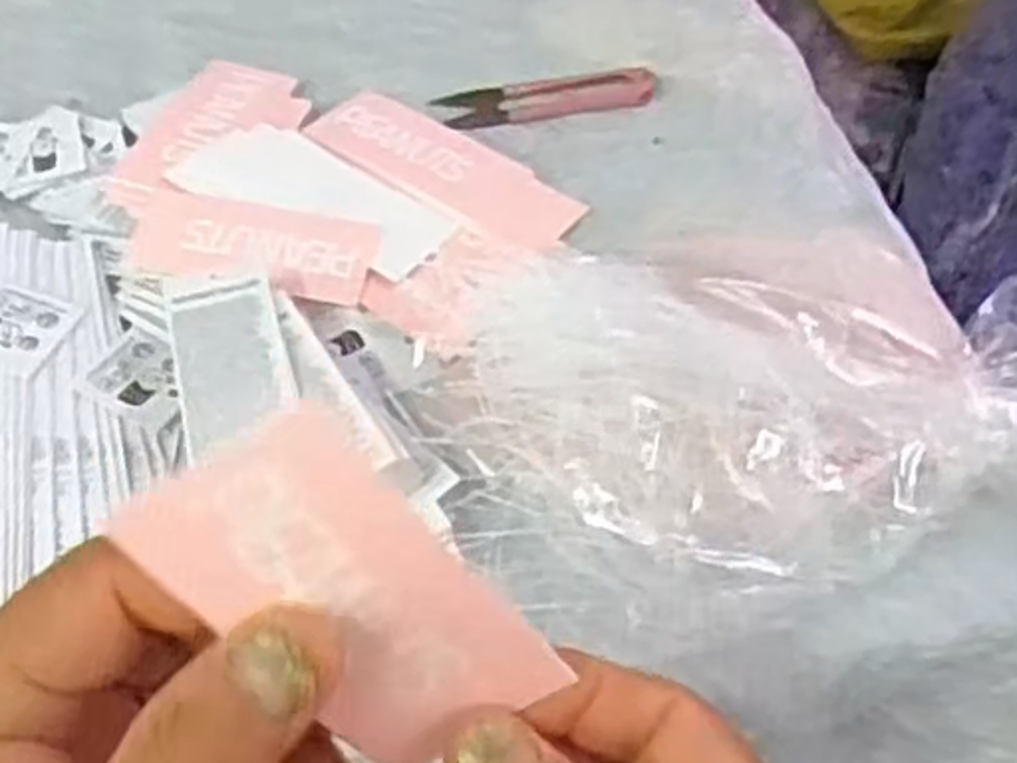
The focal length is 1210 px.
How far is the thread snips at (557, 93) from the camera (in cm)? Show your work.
Endpoints: (427, 105), (654, 73)
Actual size ≈ 10.7 cm
Apparent size = sqrt((654 - 427)^2 + (105 - 73)^2) = 229 px
Distance from the camera = focal length * actual size / apparent size = 1210 * 10.7 / 229 = 56.5 cm
